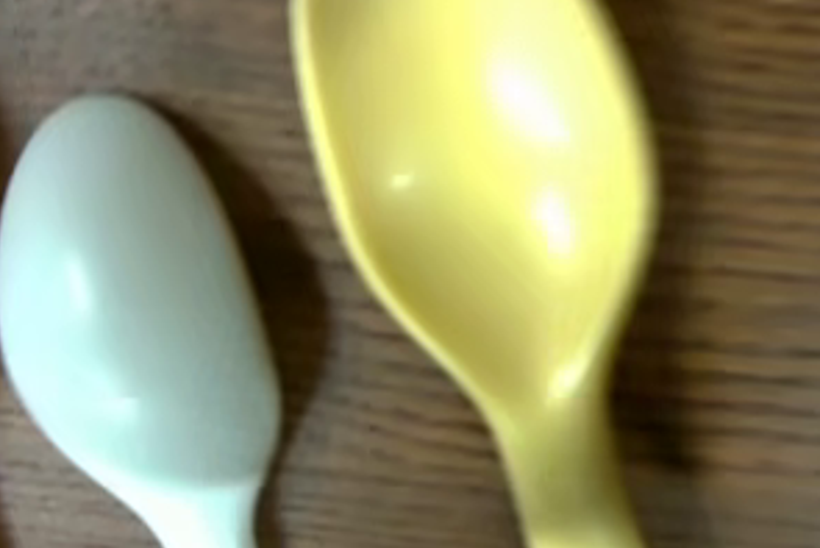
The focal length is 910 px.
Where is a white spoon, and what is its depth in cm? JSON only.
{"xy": [132, 329], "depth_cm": 10.2}
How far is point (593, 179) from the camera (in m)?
0.089
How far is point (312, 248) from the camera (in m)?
0.106
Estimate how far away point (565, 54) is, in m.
0.085
